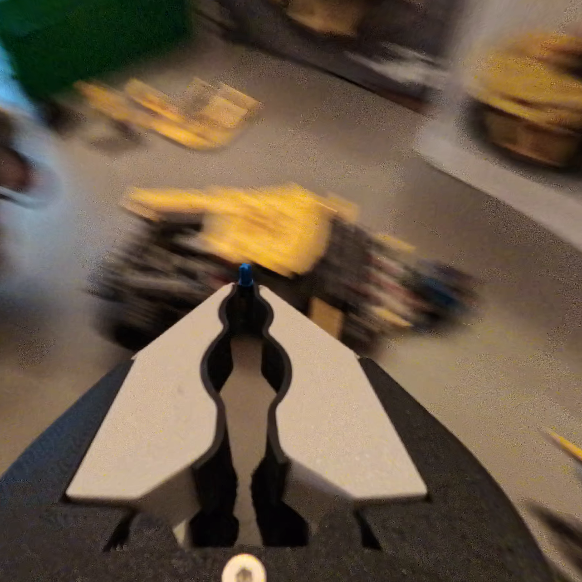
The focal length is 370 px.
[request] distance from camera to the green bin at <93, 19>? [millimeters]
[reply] Depth: 480 mm.
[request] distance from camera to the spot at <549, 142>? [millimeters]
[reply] Depth: 278 mm.
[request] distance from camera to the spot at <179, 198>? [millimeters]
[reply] Depth: 280 mm.
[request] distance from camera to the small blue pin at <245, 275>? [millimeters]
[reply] Depth: 140 mm.
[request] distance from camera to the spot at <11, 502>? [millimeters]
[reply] Depth: 54 mm.
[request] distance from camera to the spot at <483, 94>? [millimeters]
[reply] Depth: 296 mm.
